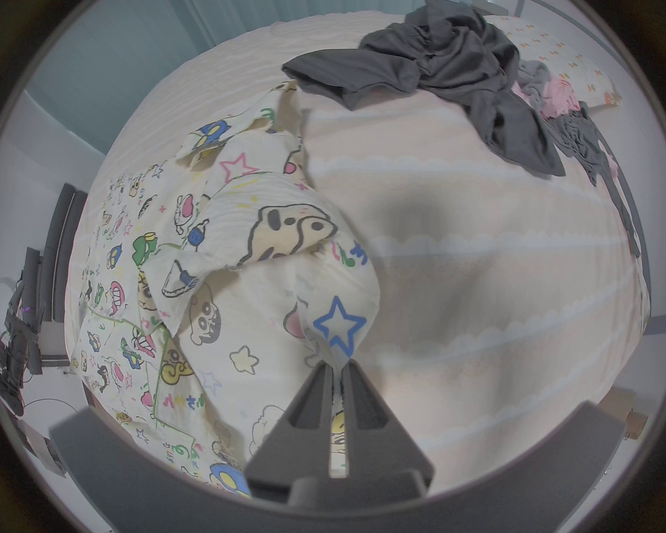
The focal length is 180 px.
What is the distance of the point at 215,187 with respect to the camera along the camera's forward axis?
122 millimetres

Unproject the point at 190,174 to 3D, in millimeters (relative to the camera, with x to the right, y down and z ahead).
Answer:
(-169, -110, 164)

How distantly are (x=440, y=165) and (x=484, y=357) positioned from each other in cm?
16.8

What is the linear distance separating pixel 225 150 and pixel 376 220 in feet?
0.459

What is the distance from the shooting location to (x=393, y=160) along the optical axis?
0.140 m

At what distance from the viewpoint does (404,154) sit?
14.0 cm

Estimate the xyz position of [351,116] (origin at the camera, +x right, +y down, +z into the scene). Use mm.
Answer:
(20, -158, 154)

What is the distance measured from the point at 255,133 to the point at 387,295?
0.164m

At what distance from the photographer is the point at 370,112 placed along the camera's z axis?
0.153 meters

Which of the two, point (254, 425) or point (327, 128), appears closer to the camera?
point (254, 425)

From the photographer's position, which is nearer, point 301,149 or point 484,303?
point 484,303

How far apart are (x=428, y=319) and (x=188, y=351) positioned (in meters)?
0.201

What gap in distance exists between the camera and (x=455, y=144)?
138 millimetres

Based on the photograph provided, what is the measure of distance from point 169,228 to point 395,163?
237 millimetres

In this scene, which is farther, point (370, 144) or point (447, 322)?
point (370, 144)

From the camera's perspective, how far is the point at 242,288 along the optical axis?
12.3 cm

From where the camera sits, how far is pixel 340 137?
15.0cm

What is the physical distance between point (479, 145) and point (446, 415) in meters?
0.258

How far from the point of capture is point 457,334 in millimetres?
111

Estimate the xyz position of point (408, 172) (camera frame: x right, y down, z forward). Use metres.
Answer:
(0.066, -0.081, 0.137)

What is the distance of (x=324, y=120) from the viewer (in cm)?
15.6
